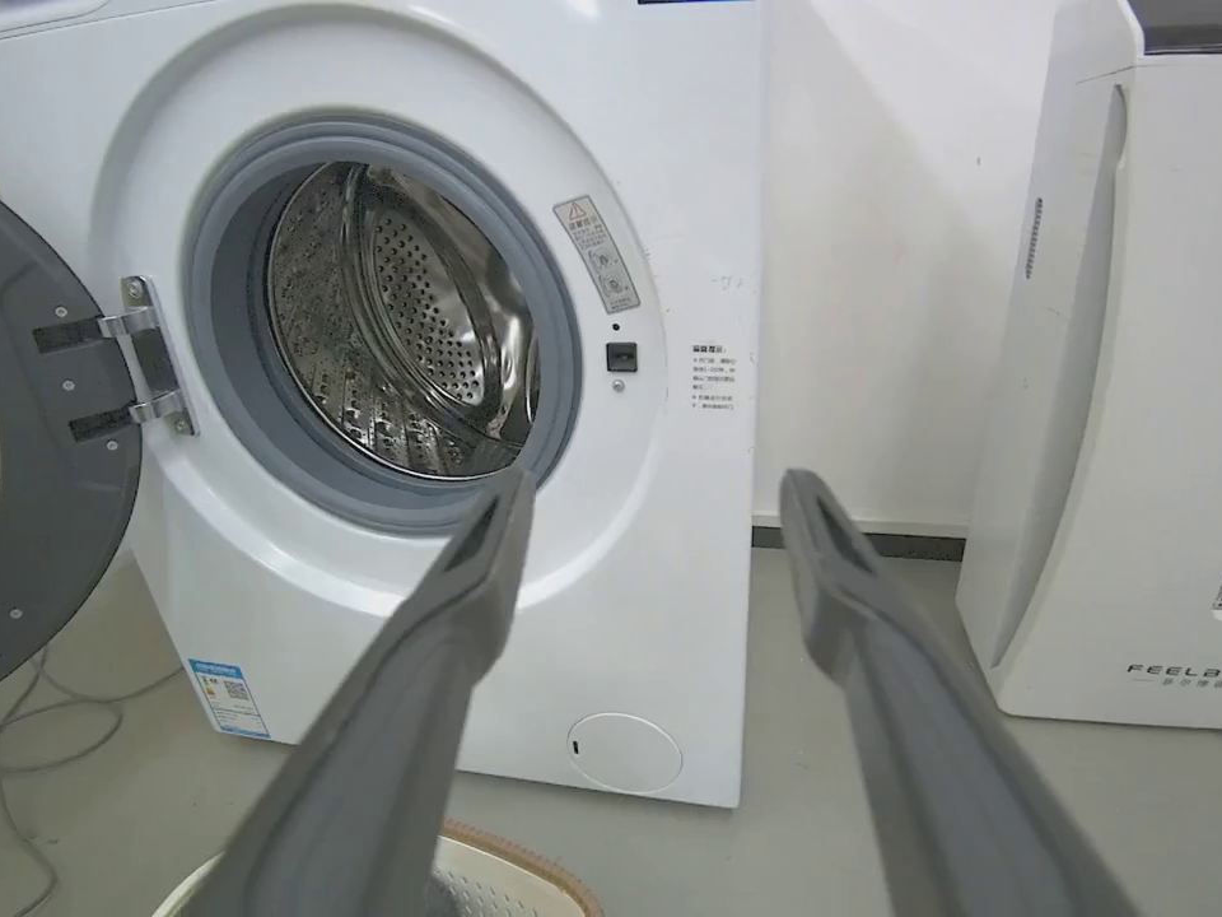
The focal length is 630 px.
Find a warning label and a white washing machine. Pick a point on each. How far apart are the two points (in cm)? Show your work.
Warning label: pixel (577, 212), depth ~ 41.8 cm
White washing machine: pixel (396, 208), depth ~ 82.3 cm
Offset across the image ~ 32.8 cm
Depth offset = 82.3 - 41.8 = 40.5 cm
Distance = sqrt(offset across the image**2 + depth offset**2) = sqrt(32.8**2 + 40.5**2) = 52.1 cm
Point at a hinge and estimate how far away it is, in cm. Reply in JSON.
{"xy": [135, 326], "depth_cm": 49.7}
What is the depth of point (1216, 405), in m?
0.519
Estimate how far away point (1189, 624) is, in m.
0.615
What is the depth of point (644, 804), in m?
0.646
